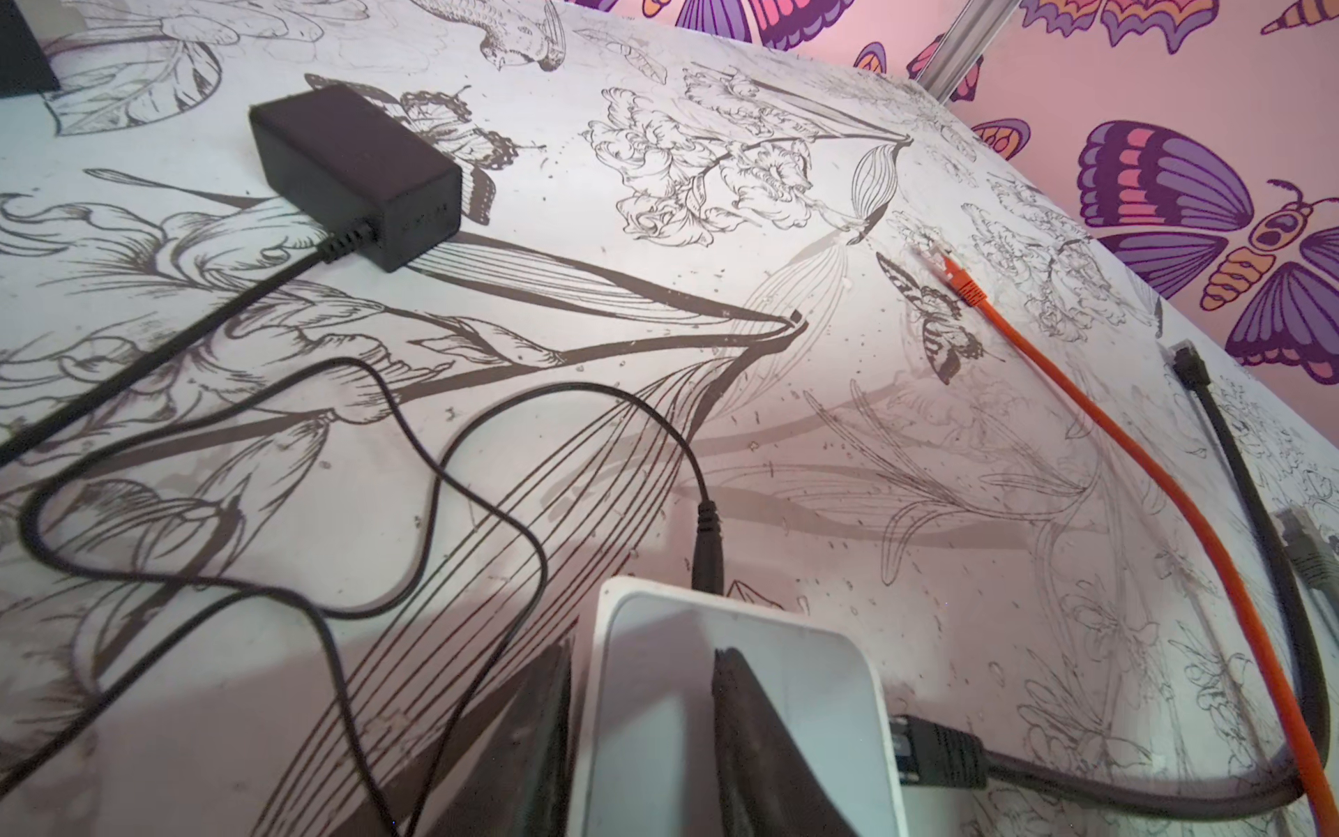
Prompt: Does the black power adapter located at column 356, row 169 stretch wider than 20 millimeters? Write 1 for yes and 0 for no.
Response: 1

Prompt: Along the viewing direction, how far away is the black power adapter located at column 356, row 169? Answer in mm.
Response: I'd estimate 137 millimeters.

